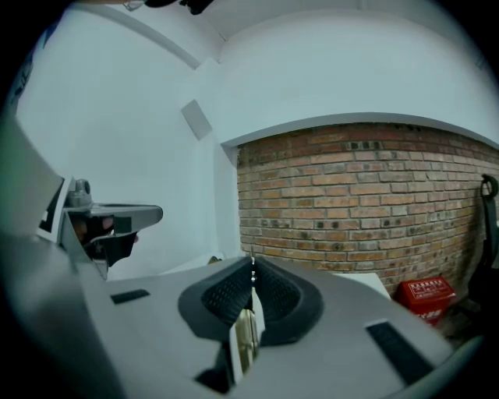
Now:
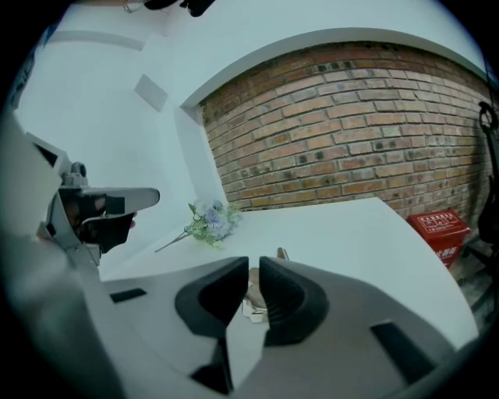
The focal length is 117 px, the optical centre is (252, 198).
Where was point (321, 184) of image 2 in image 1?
[331, 249]
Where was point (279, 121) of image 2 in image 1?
[307, 187]
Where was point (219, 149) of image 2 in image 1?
[246, 193]
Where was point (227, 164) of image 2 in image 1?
[250, 209]
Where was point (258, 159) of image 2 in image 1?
[280, 214]
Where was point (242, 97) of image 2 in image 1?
[279, 155]
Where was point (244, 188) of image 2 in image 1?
[260, 235]
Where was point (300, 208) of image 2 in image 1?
hidden
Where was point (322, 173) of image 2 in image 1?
[334, 240]
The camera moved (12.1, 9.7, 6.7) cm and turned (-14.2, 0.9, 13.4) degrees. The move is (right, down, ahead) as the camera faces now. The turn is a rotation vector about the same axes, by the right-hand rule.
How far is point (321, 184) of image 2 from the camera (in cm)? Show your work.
In image 1: (331, 249)
Lens distortion: too large to triangulate
Depth by eye ≈ 50.6 cm
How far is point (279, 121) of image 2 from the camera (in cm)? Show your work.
In image 1: (307, 187)
Lens distortion: too large to triangulate
Depth by eye ≈ 49.4 cm
